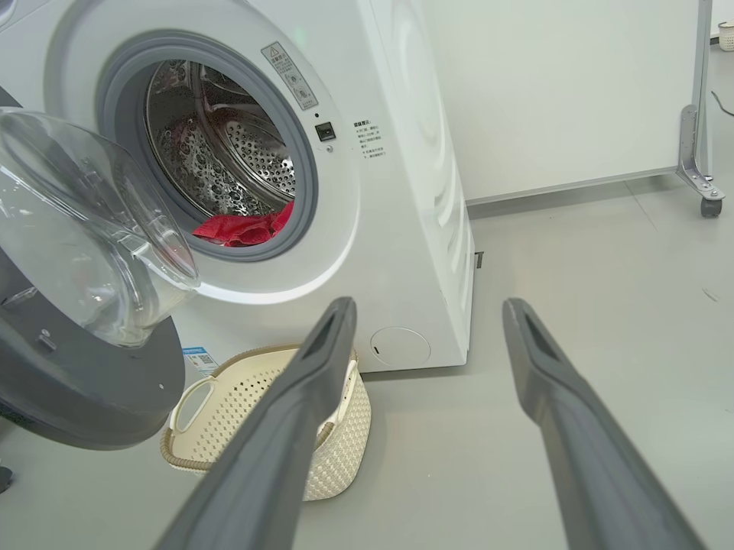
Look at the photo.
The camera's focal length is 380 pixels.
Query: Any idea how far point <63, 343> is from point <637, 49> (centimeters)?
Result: Estimated: 98.3cm.
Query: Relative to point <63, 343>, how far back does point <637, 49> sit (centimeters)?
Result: It's 38.8cm farther away.
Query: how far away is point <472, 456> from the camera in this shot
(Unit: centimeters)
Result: Estimated at 47.9cm.
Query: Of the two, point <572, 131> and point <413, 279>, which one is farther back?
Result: Point <572, 131> is farther.
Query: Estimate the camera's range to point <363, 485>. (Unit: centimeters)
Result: Point <363, 485> sits about 50.7cm away.
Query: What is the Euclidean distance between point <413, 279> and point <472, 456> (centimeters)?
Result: Around 25.6cm.
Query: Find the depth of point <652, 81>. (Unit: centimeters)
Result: 71.1cm.
